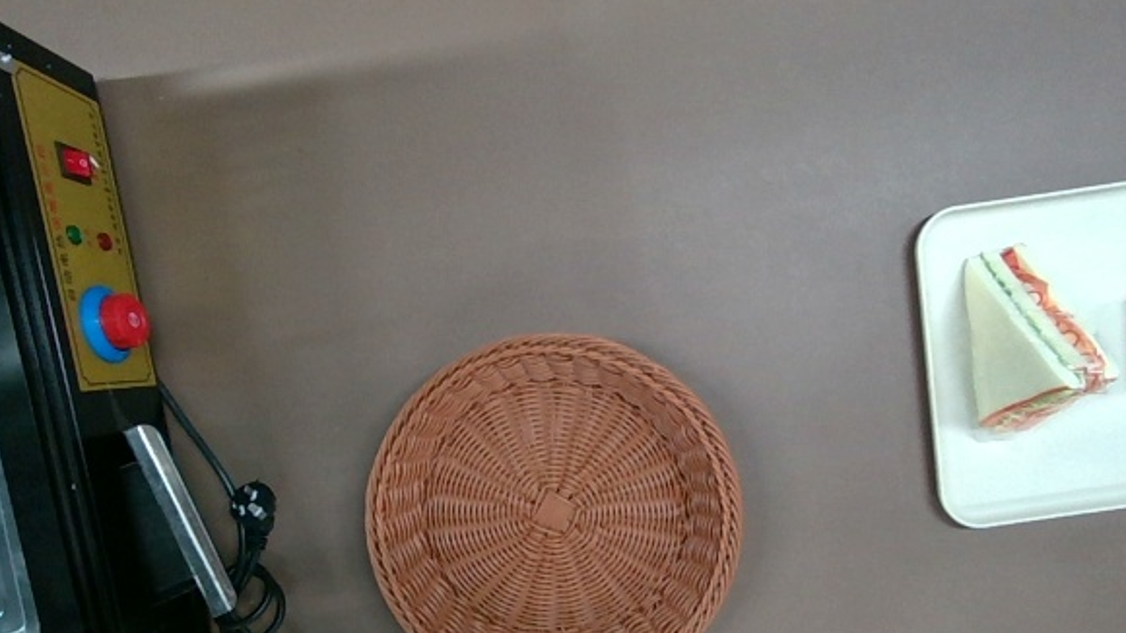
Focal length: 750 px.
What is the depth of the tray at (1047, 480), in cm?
62.2
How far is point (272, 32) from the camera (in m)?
0.60
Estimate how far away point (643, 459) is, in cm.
61.8
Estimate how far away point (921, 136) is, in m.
0.60
